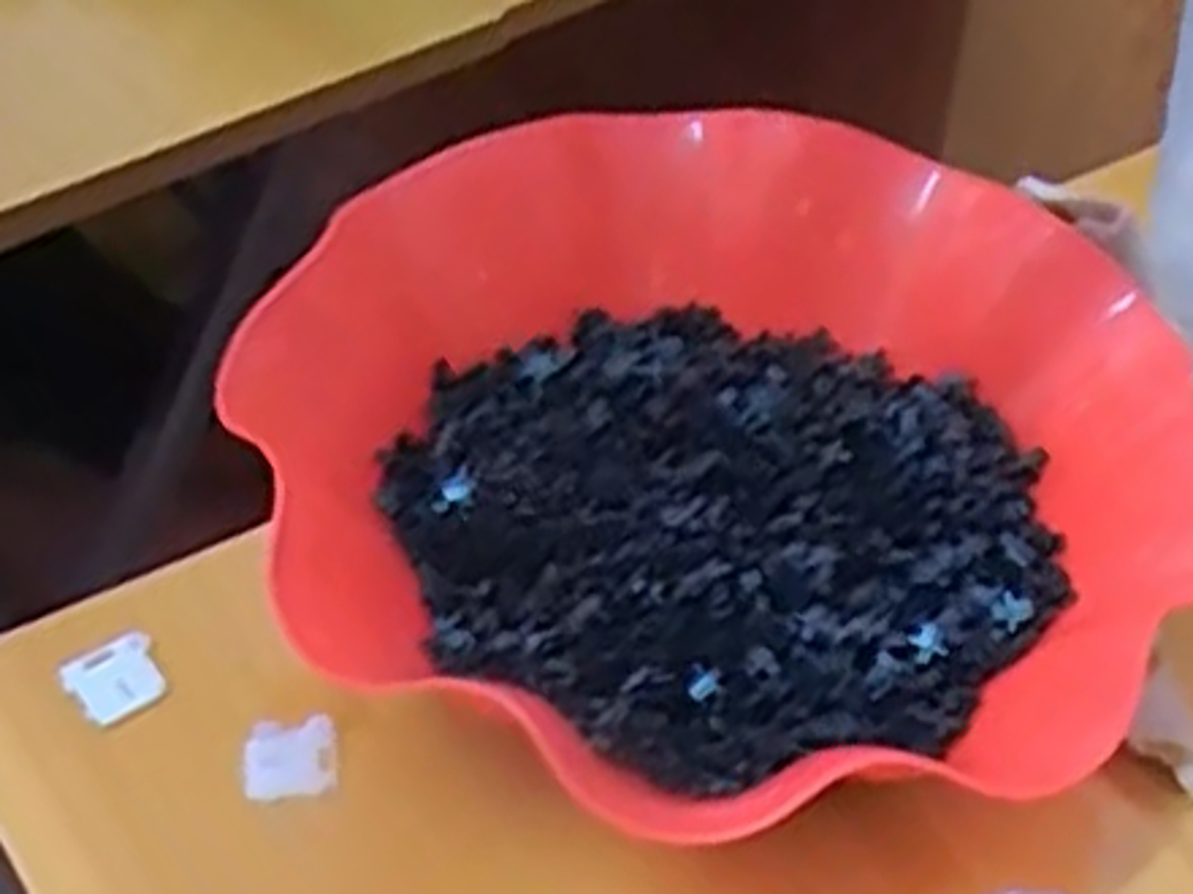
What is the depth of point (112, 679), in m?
0.394
